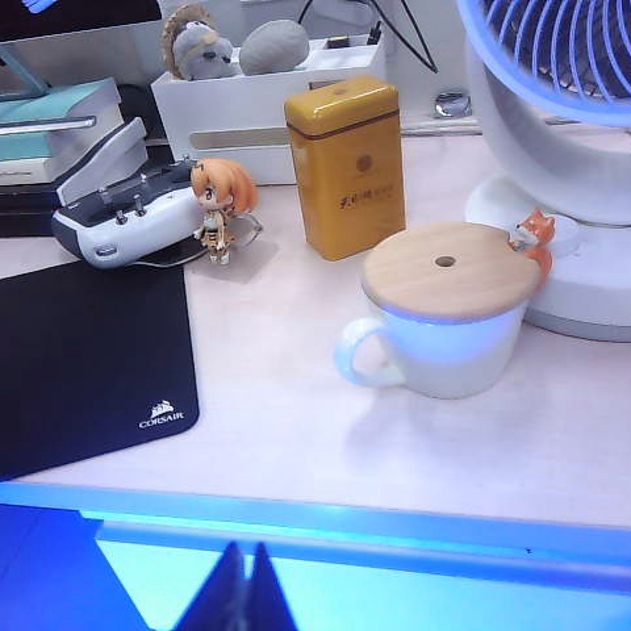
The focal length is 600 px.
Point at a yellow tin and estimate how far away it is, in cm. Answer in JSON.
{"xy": [343, 130], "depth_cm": 47.4}
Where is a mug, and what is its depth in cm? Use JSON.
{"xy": [443, 360], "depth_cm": 35.3}
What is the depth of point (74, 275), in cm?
57.9
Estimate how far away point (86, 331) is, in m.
0.498
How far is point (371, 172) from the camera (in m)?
0.502
